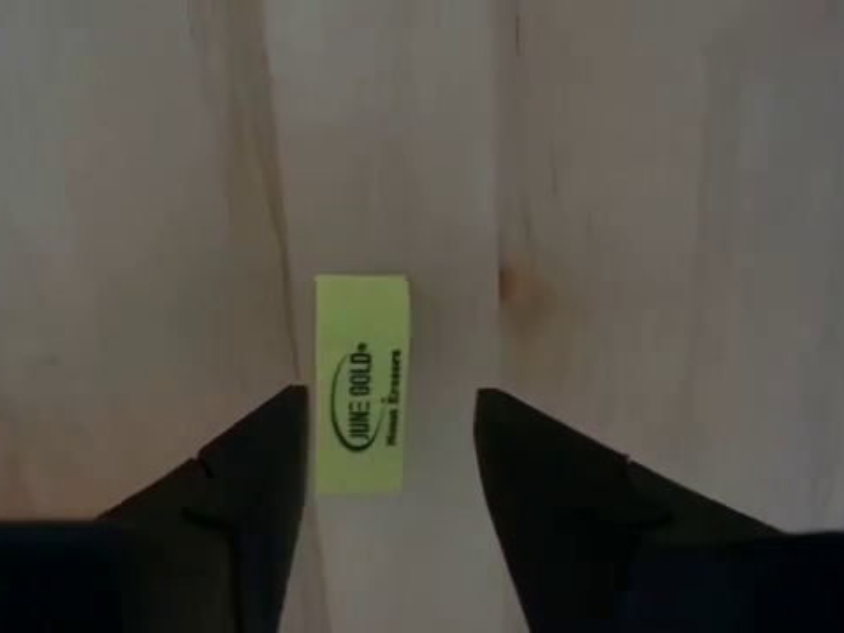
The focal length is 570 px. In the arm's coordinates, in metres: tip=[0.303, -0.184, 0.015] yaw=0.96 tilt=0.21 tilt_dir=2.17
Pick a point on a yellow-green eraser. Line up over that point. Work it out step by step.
Yellow-green eraser: at (361, 408)
Going straight down, the gripper lands at: (389, 394)
Offset right in the image ≈ -0.007 m
Offset up in the image ≈ -0.005 m
Image right, in the arm's axes = (cos(yaw), sin(yaw)) = (cos(0.96), sin(0.96)) = (0.574, 0.819)
Image up, in the arm's axes = (-sin(yaw), cos(yaw)) = (-0.819, 0.574)
Move = offset right × image right + offset up × image up = -0.007 × (0.574, 0.819) + (-0.005) × (-0.819, 0.574) = (0.000, -0.009) m
Goal = tip + move = (0.303, -0.184) + (0.000, -0.009) = (0.303, -0.193) m
Distance to move = √(0.000² + (-0.009)²) = 0.009 m
Already lined up (within 0.02 m)? 0.009 < 0.02, so yes
